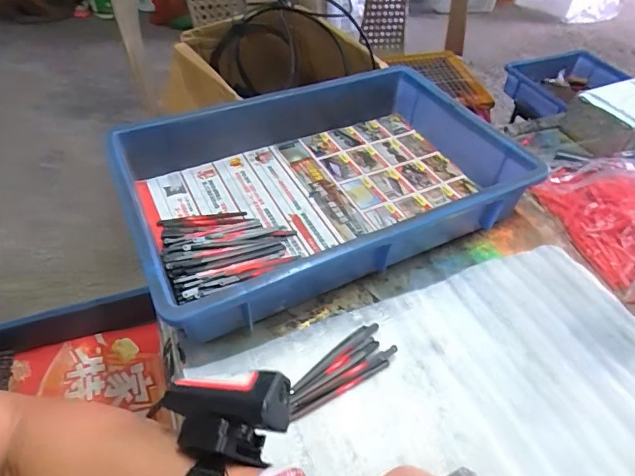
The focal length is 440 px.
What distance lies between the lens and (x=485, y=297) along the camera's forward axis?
17.68 inches

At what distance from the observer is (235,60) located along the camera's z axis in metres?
0.780

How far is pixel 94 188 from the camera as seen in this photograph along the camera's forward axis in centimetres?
150.0

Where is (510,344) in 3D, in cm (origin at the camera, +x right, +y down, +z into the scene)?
(18.2, 10.0, 41.2)

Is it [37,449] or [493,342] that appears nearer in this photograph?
[37,449]

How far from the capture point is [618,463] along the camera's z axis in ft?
1.136

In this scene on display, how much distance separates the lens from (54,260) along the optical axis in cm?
121.2

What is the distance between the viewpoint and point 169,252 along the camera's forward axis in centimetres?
45.7

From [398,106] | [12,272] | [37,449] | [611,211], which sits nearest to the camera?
[37,449]

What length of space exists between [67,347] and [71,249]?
628mm

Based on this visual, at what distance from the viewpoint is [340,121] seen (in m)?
0.652

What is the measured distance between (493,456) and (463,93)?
0.883 m

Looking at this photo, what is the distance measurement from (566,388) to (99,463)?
369 millimetres

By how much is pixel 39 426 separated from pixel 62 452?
0.085 feet

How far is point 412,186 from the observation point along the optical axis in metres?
0.578

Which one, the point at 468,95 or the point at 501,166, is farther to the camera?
the point at 468,95

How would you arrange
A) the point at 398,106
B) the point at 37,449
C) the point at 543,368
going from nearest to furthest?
the point at 37,449
the point at 543,368
the point at 398,106

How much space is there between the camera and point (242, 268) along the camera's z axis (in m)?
0.429

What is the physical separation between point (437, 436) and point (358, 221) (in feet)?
0.833

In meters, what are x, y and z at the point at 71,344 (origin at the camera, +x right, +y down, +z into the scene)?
(-0.403, 0.175, 0.718)

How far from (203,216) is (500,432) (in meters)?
0.375

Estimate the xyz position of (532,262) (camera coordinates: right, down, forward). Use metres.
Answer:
(0.240, 0.027, 0.488)

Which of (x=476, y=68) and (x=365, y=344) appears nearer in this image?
(x=365, y=344)
